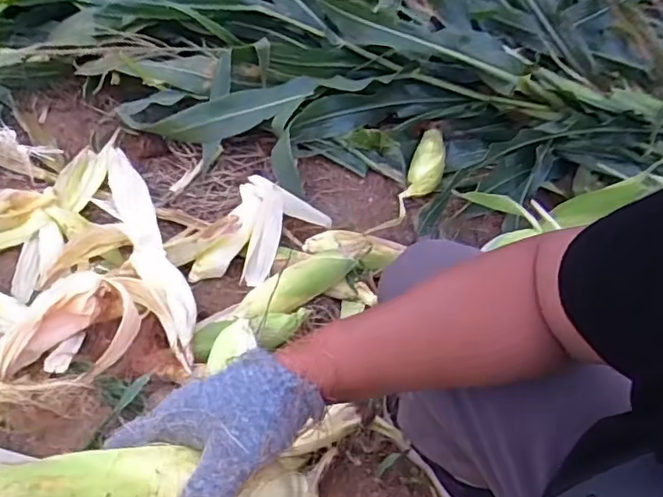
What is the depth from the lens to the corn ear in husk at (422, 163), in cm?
127.4
